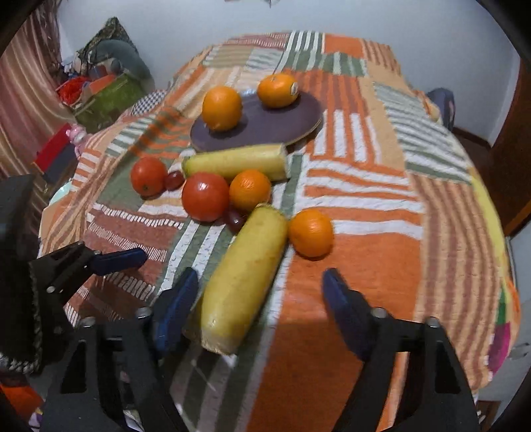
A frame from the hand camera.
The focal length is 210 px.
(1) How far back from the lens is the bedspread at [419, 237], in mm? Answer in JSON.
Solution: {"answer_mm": 134}
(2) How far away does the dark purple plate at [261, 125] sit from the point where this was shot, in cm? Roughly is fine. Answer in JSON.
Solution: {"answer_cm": 27}
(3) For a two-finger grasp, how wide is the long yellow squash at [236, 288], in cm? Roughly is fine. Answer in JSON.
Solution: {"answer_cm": 3}
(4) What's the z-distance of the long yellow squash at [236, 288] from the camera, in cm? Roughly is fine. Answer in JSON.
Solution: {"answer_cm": 11}
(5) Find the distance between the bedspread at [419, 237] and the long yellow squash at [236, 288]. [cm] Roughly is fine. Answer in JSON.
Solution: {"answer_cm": 15}
